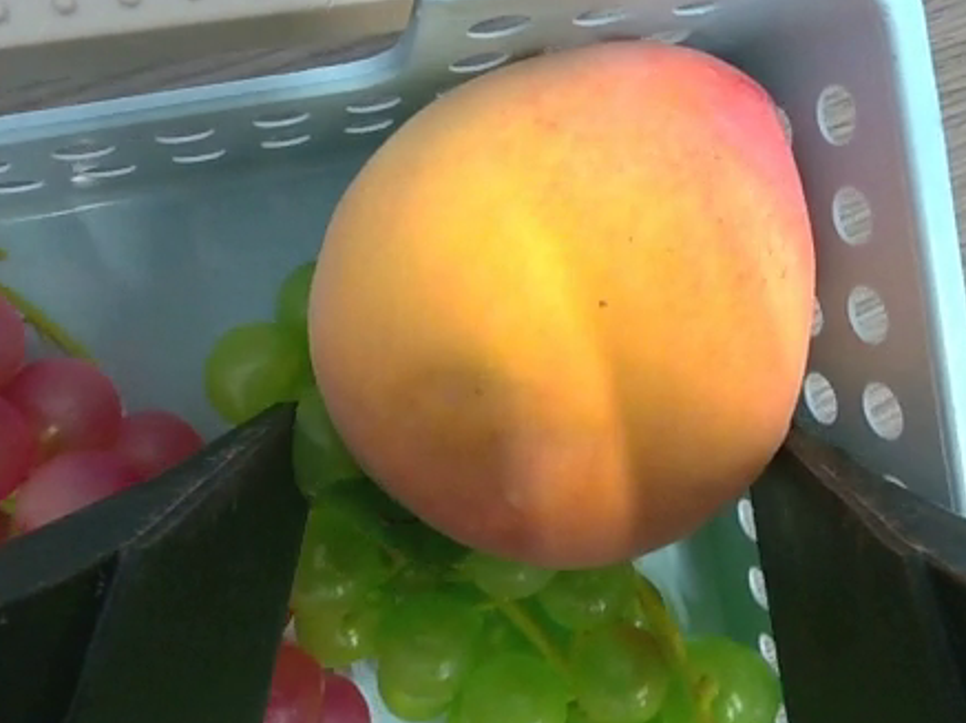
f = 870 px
Determine the physical width of the peach. (in centimeters) 6.9
From the peach @ (564, 284), how far is the light blue basket @ (151, 213), in centimeters? 9.6
